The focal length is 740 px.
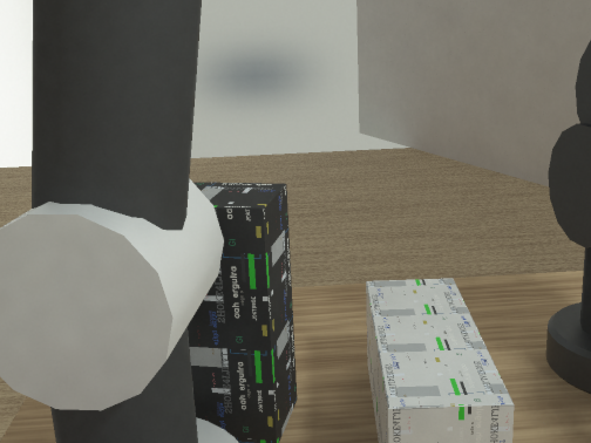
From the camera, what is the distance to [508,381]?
58.4 cm

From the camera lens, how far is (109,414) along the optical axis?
0.39 meters

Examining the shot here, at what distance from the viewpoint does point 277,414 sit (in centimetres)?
51.2

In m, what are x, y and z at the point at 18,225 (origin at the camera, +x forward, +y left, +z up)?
(0.340, 0.126, -0.002)

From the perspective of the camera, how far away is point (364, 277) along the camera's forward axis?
2824mm

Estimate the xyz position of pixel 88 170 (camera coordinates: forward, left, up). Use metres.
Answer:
(0.346, 0.096, 0.024)

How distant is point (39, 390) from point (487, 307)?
0.47m

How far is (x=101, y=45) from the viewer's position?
327 millimetres

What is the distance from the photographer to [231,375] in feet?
1.65

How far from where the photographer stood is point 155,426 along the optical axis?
15.58 inches

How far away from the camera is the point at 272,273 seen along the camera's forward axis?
49.0 cm

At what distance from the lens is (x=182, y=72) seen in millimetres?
353

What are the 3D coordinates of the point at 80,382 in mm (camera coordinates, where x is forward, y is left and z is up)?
(361, 104, -78)
